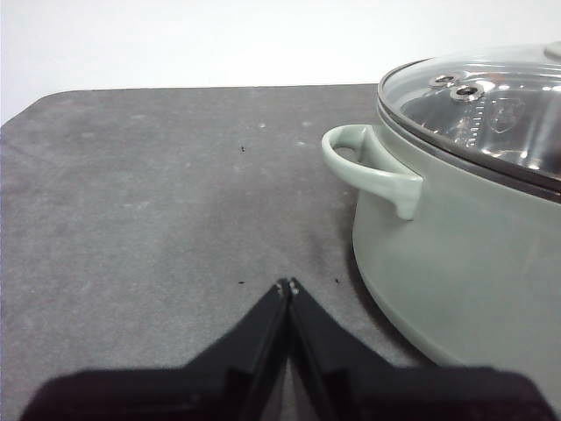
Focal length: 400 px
depth to pixel 77,63 (cm): 70.0
sensor-to-pixel 399,251 distance (cm): 22.6
true distance pixel 104,89 to pixel 405,253 (cm): 68.9
d(pixel 399,251, pixel 254,103) (cm): 49.1
pixel 254,103 depth (cm): 65.8
